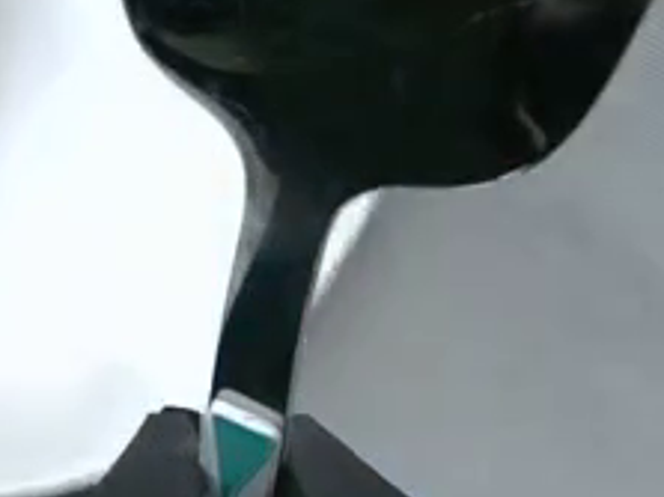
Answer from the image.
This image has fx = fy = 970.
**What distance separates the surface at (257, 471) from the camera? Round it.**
Looks like 0.09 metres.

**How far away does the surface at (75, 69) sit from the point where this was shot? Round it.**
Approximately 0.17 metres.

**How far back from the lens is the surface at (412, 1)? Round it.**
Its depth is about 0.09 metres.

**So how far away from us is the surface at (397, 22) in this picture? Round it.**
The camera is 0.09 metres from the surface at (397, 22).

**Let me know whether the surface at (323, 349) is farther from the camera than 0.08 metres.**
Yes.

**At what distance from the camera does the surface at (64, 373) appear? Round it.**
About 0.19 metres from the camera.

